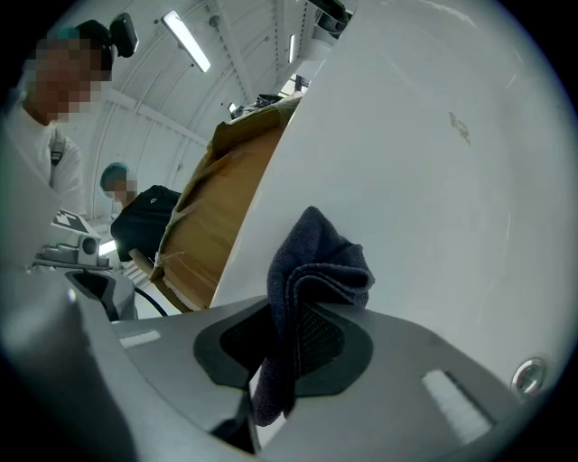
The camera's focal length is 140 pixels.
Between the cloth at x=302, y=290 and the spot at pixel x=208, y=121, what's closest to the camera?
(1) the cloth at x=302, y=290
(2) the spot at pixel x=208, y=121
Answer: (1) the cloth at x=302, y=290
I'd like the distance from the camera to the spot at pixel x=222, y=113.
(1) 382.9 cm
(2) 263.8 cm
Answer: (2) 263.8 cm
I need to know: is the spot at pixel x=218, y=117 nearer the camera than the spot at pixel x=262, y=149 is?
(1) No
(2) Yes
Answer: (1) No
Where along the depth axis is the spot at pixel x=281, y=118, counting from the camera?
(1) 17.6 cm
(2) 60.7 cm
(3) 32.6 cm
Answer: (1) 17.6 cm
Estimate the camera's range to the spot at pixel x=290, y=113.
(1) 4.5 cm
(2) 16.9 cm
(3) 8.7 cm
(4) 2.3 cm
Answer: (2) 16.9 cm
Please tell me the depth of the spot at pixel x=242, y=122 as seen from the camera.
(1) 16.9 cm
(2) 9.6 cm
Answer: (1) 16.9 cm
